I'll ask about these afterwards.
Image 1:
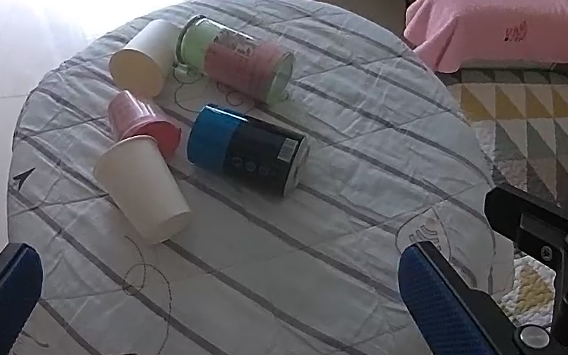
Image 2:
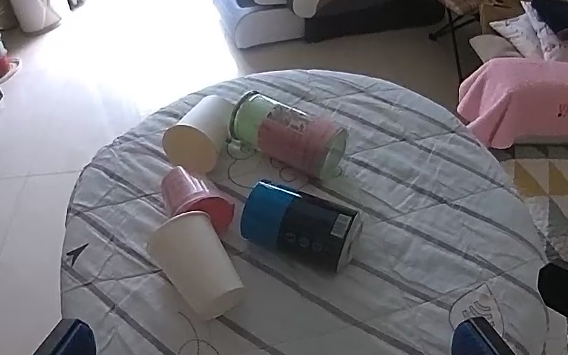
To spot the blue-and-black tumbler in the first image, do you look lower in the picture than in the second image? no
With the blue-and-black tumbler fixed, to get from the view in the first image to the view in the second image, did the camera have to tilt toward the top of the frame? yes
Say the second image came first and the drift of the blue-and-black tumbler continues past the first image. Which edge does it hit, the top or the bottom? the top
